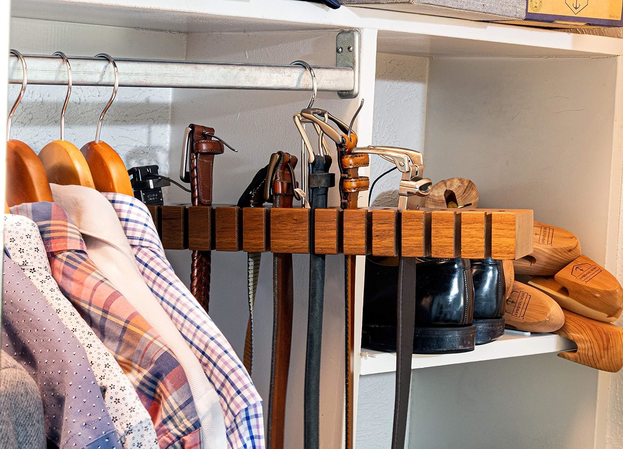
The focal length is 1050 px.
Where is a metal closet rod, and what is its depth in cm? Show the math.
Location: (180, 74)
Edges: (8, 69), (352, 79)
Size in the image = sqrt((352 - 8)^2 + (79 - 69)^2) = 344 px
Real size: about 38.5 cm
Depth = focal length * real size / size in the image = 1050 * 38.5 / 344 = 117.5 cm
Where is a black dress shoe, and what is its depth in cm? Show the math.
Location: (430, 305)
Edges: (364, 302), (472, 309)
Size in the image = sqrt((472 - 364)^2 + (309 - 302)^2) = 108 px
Real size: about 13.9 cm
Depth = focal length * real size / size in the image = 1050 * 13.9 / 108 = 135.1 cm
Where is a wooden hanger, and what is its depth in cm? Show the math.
Location: (23, 161)
Edges: (14, 49), (27, 201)
Size in the image = sqrt((27 - 14)^2 + (201 - 49)^2) = 153 px
Real size: about 15.4 cm
Depth = focal length * real size / size in the image = 1050 * 15.4 / 153 = 105.7 cm
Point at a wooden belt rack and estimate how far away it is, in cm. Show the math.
Location: (348, 232)
Edges: (155, 222), (529, 235)
Size in the image = sqrt((529 - 155)^2 + (235 - 222)^2) = 374 px
Real size: about 43.0 cm
Depth = focal length * real size / size in the image = 1050 * 43.0 / 374 = 120.7 cm
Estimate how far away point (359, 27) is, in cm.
127.6
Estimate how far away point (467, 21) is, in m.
1.37
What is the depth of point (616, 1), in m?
1.47
